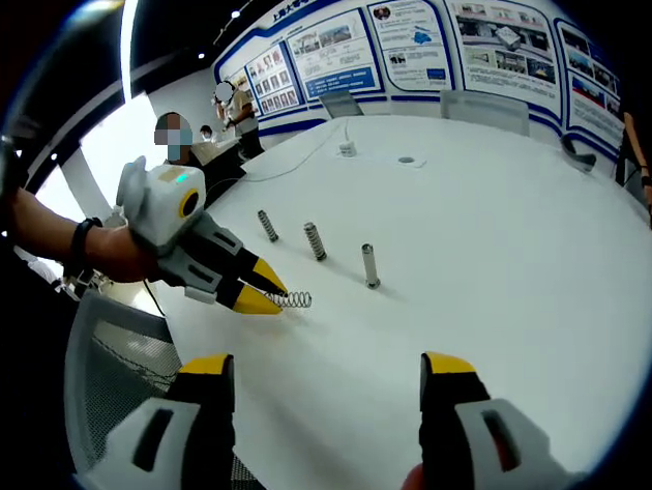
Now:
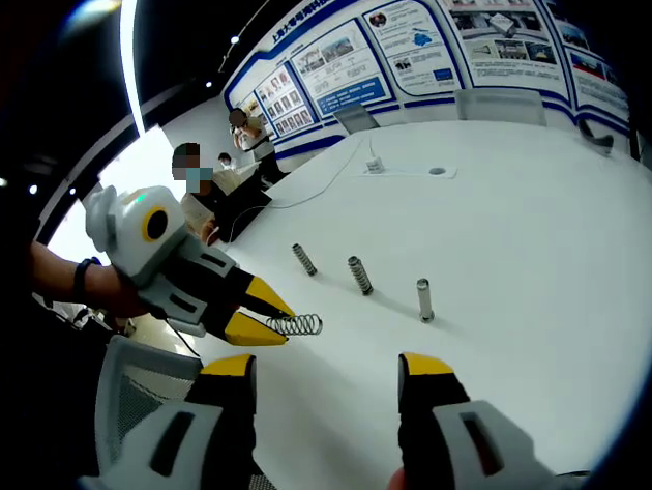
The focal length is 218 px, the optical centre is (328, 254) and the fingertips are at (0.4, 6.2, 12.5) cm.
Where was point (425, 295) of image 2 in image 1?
[370, 261]
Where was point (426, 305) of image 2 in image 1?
[372, 271]
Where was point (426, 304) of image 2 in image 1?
[372, 270]
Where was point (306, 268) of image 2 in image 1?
[269, 235]
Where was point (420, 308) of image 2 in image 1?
[366, 273]
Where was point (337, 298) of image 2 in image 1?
[295, 263]
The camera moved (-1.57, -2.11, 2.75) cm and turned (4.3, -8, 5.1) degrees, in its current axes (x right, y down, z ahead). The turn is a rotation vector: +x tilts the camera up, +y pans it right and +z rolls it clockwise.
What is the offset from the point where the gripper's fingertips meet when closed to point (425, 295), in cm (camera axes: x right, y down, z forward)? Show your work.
Same point in image 1: (370, 261)
Lens distortion: too large to triangulate
Depth by eye ≈ 18.1 cm
Right of the camera ≈ 8.8 cm
Down from the camera ≈ 3.7 cm
Offset = (right, down, depth) - fingertips = (8.8, 3.7, 18.1) - (0.4, 6.2, 12.5) = (8.4, -2.5, 5.6) cm
Would closing now pinch that exact spot? no
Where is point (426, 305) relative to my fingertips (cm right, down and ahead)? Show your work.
Same point in image 1: (372, 271)
Lens distortion: too large to triangulate
Depth by eye ≈ 19.0 cm
Right of the camera ≈ 9.4 cm
Down from the camera ≈ 4.9 cm
Offset = (right, down, depth) - fingertips = (9.4, 4.9, 19.0) - (0.4, 6.2, 12.5) = (9.0, -1.3, 6.5) cm
Would closing now pinch that exact spot? no
